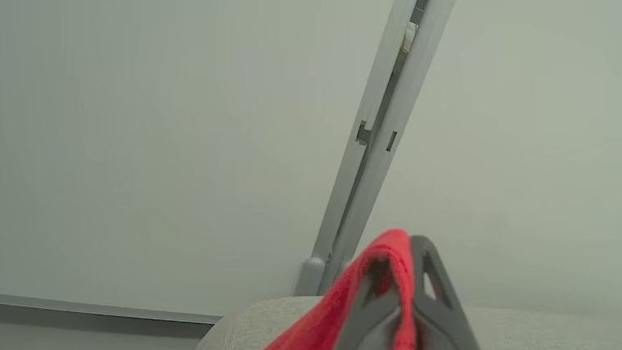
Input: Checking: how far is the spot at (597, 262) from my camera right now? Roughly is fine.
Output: Around 83 centimetres
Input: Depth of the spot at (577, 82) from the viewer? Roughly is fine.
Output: Around 65 centimetres
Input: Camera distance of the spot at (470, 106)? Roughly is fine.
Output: Around 66 centimetres
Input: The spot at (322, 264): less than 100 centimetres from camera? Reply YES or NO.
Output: YES
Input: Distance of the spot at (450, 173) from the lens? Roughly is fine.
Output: Around 71 centimetres
